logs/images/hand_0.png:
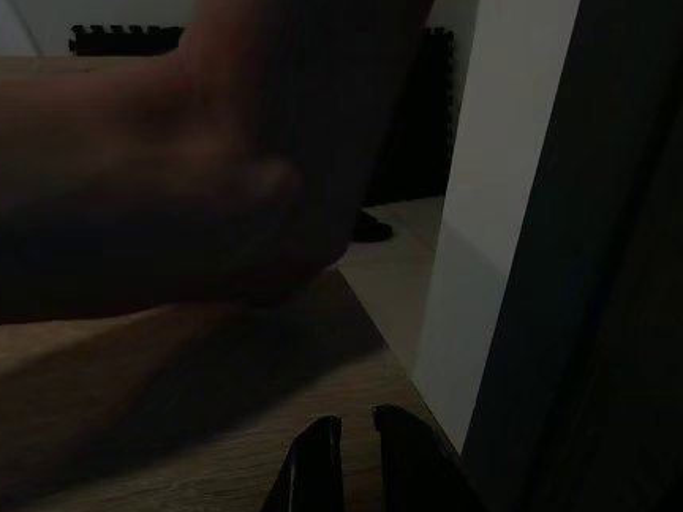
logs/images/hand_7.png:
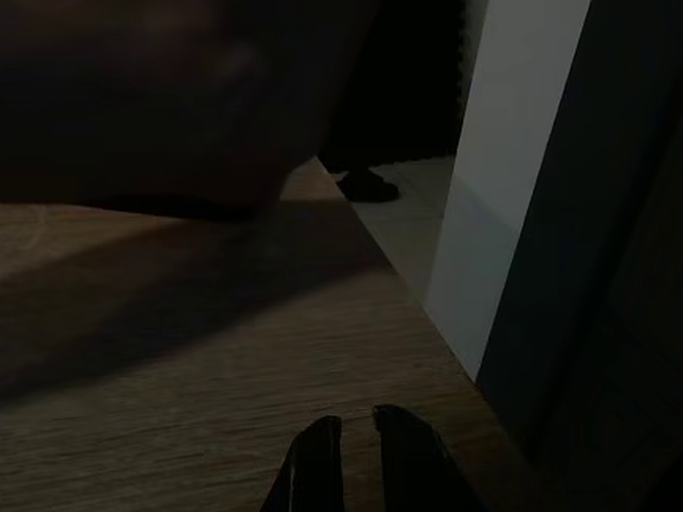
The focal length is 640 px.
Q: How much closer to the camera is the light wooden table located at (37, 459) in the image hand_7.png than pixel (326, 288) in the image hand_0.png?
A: 12.3 cm
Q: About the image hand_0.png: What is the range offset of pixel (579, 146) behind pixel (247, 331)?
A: 36.6 cm
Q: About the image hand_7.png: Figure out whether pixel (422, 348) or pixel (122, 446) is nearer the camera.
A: pixel (122, 446)
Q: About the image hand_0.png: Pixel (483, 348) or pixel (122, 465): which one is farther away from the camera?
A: pixel (483, 348)
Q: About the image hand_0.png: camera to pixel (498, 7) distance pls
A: 61.9 cm
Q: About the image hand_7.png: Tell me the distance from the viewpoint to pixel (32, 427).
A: 14.6 cm
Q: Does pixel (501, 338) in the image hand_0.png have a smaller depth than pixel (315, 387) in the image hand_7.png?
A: no
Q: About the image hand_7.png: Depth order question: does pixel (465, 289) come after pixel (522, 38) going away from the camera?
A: yes
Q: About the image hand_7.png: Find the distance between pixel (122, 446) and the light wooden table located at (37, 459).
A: 1.9 cm
